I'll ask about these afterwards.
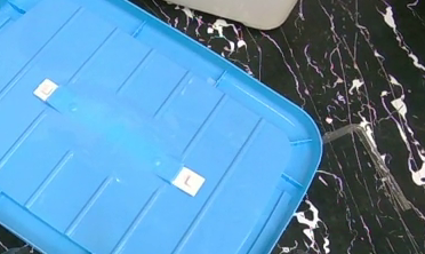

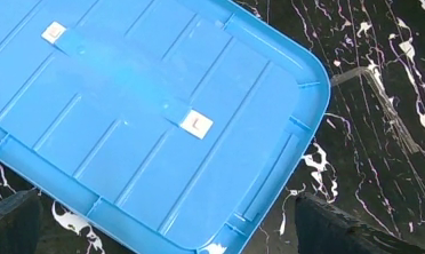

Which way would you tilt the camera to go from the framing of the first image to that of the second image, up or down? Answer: down
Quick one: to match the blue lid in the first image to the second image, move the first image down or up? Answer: up
